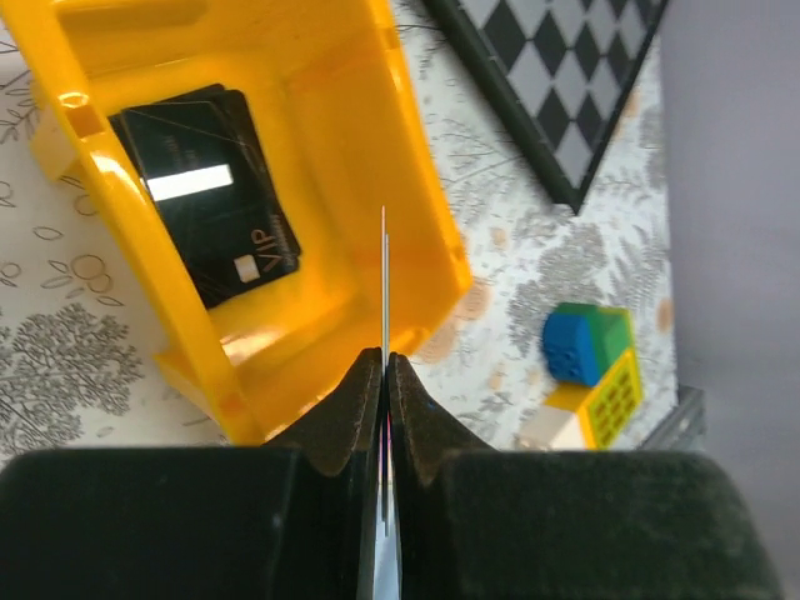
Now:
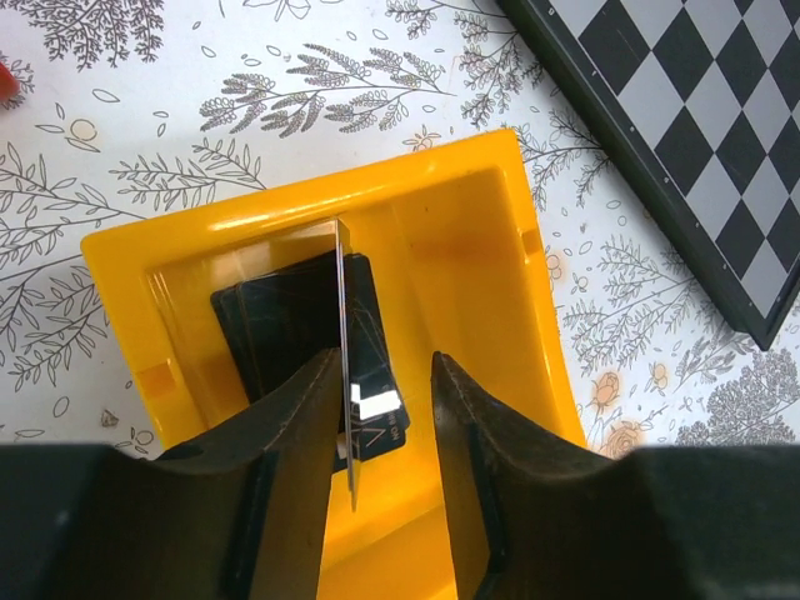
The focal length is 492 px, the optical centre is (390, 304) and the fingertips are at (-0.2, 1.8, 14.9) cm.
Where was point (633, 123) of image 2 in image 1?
[462, 2]
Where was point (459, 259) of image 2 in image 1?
[330, 76]
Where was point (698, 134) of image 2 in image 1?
[515, 21]
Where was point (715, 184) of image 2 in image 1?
[530, 68]
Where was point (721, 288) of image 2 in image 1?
[541, 161]
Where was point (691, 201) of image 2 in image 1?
[512, 80]
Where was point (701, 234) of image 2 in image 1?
[522, 110]
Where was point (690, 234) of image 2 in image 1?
[514, 108]
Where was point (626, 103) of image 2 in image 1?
out of view
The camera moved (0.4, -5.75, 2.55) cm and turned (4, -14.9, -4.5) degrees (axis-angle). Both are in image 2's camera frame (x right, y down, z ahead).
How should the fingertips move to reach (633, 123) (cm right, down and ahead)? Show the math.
Match in image 1: (462, 2)
Lens distortion: small
Corrected for the turn = (462, 2) rotated by (-4, 14.9, 4.5) degrees = (619, 37)
Disparity in y = 37 − 123 = -86 px
Pixels from centre = 37 − 304 = -267 px
Depth = (focal length × move down − pixels from centre × move ahead) ÷ disparity = (492 × (-5.75) − (-267) × 2.55) ÷ (-86) = (-2829 − (-680.85)) ÷ (-86) = -2148.15 ÷ (-86) = 25.0 cm
Right of the camera ≈ 12.5 cm
Down from the camera ≈ -9.3 cm
From the fingertips = (right, down, depth) − fingertips = (12.5, -9.3, 25.0) − (-0.2, 1.8, 14.9) = (12.7, -11.1, 10.1) cm
If I closed now, would that point be between the fingertips? no
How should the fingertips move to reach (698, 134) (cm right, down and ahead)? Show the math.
Match in image 1: (515, 21)
Lens distortion: small
Corrected for the turn = (515, 21) rotated by (-4, 14.9, 4.5) degrees = (680, 53)
Disparity in y = 53 − 134 = -81 px
Pixels from centre = 53 − 304 = -251 px
Depth = (focal length × move down − pixels from centre × move ahead) ÷ disparity = (492 × (-5.75) − (-251) × 2.55) ÷ (-81) = (-2829 − (-640.05)) ÷ (-81) = -2188.95 ÷ (-81) = 27.0 cm
Right of the camera ≈ 17.1 cm
Down from the camera ≈ -9.5 cm
From the fingertips = (right, down, depth) − fingertips = (17.1, -9.5, 27.0) − (-0.2, 1.8, 14.9) = (17.3, -11.3, 12.1) cm
If I closed now, would that point be between the fingertips? no
